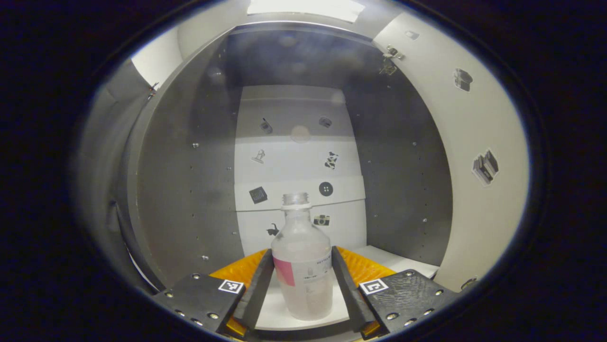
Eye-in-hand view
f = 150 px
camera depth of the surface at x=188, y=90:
0.123m.
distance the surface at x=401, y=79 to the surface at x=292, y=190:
0.421m.
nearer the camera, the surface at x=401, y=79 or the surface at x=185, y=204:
The surface at x=185, y=204.
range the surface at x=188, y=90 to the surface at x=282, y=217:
0.375m.
